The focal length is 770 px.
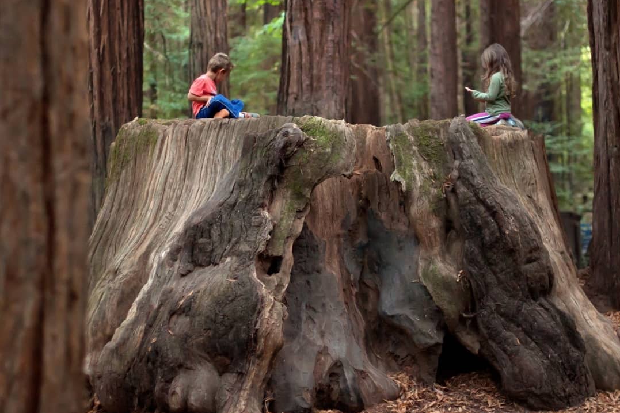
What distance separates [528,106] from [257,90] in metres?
6.66

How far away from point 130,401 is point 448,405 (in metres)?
2.19

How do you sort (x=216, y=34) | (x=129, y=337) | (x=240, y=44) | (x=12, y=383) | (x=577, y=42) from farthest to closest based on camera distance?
(x=577, y=42) > (x=240, y=44) > (x=216, y=34) > (x=129, y=337) > (x=12, y=383)

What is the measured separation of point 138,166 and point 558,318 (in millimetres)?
3400

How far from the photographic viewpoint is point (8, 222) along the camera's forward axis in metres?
2.05

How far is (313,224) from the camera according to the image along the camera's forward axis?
5759 mm

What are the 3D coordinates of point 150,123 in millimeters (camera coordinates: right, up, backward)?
(-1280, 663, -6179)

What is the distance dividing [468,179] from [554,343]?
1305 mm

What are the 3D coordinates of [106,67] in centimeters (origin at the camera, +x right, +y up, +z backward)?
(-233, 159, -881)

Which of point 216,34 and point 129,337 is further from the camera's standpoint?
point 216,34

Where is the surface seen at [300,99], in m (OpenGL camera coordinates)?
(-0.12, 1.31, -9.43)

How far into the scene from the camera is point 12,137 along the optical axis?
2051mm

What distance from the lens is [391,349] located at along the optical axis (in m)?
5.81

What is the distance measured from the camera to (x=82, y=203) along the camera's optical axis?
217 cm

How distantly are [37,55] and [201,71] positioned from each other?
30.8 ft

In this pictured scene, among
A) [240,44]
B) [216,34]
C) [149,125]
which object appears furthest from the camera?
[240,44]

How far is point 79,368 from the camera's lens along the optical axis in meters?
2.18

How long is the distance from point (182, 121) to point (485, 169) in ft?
7.81

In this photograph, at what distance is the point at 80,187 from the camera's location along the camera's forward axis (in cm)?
215

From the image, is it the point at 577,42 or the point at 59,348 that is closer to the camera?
the point at 59,348

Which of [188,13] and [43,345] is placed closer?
[43,345]

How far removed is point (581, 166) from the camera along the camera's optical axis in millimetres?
19354

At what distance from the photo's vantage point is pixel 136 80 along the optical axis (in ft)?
29.9
